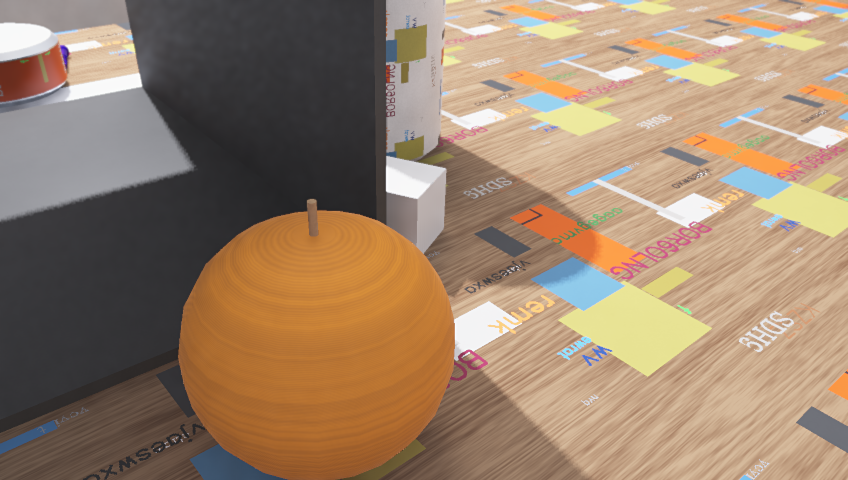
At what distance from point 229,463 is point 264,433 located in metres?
0.050

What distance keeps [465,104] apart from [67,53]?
32.0 centimetres

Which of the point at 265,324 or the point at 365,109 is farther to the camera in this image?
the point at 365,109

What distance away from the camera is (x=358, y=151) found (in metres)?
0.281

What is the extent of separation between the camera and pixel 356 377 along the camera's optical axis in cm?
17.2

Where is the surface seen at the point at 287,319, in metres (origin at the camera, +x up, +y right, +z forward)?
(-0.019, -0.033, 0.171)

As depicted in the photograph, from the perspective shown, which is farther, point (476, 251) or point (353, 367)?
point (476, 251)

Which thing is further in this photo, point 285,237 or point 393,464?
point 393,464

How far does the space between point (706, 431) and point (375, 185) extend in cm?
14.9

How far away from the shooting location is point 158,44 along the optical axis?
42.8cm

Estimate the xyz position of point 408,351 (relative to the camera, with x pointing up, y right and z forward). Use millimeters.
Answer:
(-29, -4, 180)

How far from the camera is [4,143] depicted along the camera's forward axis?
39.6 cm

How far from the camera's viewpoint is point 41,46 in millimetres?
461

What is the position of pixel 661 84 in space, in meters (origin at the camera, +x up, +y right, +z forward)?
(0.118, 0.180, 0.531)

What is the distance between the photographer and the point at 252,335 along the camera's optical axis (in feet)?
0.563

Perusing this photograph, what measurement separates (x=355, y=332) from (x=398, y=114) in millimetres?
219

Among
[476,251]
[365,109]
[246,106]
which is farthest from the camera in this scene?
[246,106]

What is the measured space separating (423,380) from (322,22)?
15.5 cm

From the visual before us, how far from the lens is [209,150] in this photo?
1.297 ft

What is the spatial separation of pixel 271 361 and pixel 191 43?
27.2cm

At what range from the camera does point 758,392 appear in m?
0.248

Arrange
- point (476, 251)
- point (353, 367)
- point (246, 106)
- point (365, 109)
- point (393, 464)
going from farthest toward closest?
point (246, 106), point (476, 251), point (365, 109), point (393, 464), point (353, 367)

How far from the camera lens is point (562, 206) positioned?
1.187ft
